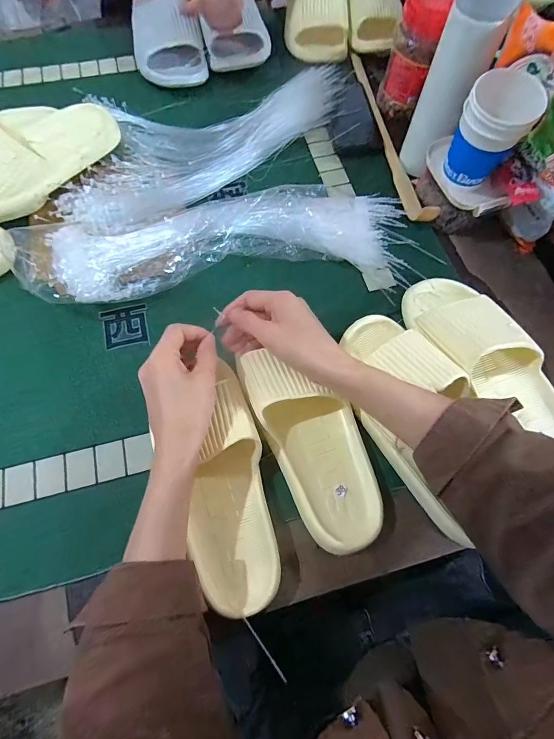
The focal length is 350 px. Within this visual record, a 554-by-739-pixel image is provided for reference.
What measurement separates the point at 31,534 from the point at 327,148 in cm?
63.7

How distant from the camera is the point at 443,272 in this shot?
47.1 centimetres

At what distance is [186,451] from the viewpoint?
297 millimetres

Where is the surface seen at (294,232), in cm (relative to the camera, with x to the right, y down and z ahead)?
(2.2, -17.4, 44.9)

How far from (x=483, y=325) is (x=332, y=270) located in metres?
0.190

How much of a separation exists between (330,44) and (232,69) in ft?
0.577

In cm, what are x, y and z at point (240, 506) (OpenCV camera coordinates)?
(-3.6, 13.4, 34.5)

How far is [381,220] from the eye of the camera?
1.483ft

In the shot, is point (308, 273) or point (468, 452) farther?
point (308, 273)

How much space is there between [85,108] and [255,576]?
2.087ft

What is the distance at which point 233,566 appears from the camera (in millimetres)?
326

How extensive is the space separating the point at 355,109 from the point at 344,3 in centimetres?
21.0

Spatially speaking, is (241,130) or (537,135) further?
(241,130)

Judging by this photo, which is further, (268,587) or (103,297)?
(103,297)

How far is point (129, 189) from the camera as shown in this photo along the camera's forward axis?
1.617ft

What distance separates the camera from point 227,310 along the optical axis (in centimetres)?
35.7

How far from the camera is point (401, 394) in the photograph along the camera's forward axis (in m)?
0.295

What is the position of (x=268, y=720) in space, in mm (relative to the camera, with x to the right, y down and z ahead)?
(-9, 396, 398)

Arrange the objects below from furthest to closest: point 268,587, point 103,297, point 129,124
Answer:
1. point 129,124
2. point 103,297
3. point 268,587

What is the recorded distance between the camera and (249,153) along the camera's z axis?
21.24 inches

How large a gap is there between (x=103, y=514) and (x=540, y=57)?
0.631m

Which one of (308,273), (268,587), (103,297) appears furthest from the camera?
(308,273)

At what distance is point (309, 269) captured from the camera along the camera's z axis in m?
0.469
